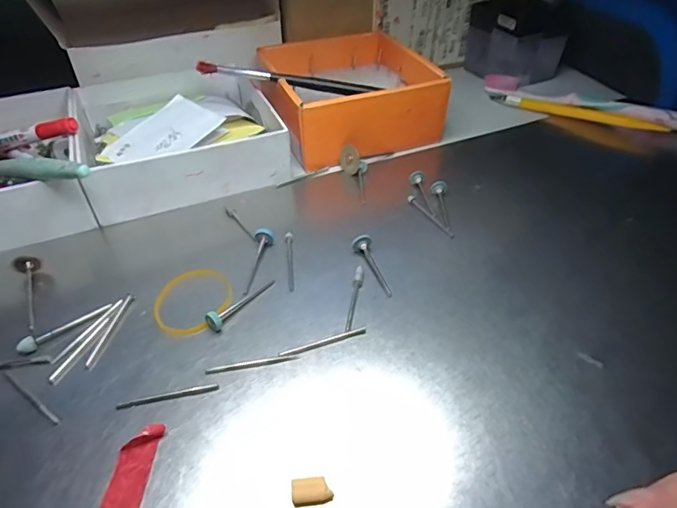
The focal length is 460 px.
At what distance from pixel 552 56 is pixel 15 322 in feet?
1.571

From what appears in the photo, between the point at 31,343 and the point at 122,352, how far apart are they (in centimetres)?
4.4

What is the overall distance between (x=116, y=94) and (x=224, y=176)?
5.76 inches

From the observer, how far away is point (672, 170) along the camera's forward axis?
40.3cm

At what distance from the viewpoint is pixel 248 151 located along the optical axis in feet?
1.007

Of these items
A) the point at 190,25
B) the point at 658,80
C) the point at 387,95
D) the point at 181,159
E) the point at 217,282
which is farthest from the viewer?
the point at 190,25

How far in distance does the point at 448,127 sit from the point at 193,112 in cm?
23.6

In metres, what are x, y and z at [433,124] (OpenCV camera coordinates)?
(0.073, -0.099, 0.358)

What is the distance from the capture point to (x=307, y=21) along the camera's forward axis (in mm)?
399

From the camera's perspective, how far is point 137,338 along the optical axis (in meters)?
0.230

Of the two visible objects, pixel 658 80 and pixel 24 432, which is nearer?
pixel 24 432

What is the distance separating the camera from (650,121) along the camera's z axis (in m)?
0.374

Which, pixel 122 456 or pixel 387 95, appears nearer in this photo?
pixel 122 456

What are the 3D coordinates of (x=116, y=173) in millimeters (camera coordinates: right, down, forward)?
(-133, -48, 279)

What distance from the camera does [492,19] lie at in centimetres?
42.3

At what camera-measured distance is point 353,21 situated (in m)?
0.413

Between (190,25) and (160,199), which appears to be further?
(190,25)

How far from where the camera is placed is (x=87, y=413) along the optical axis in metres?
0.201

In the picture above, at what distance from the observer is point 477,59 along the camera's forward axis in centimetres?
46.2

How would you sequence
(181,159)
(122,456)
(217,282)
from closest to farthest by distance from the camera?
(122,456) → (217,282) → (181,159)

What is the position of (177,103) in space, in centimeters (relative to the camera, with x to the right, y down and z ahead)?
(-11.9, -11.0, 34.2)

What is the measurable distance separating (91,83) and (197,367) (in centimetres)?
27.7

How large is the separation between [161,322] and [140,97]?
234 mm
